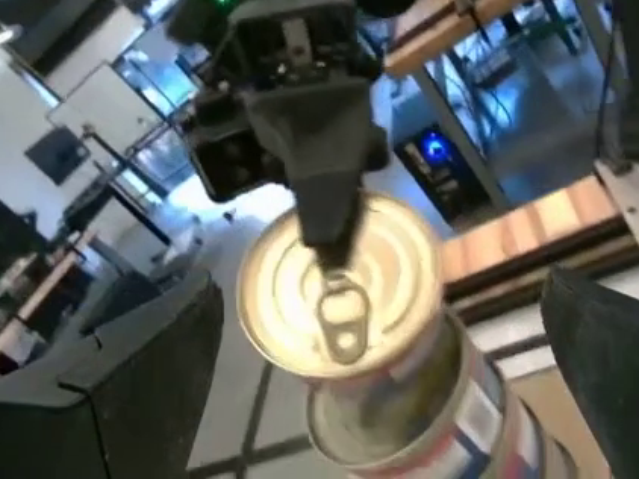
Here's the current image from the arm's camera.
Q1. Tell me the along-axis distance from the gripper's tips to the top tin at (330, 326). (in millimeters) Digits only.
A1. 60

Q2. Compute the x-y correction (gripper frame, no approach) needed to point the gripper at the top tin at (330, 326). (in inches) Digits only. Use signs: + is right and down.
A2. -0.5, 1.8

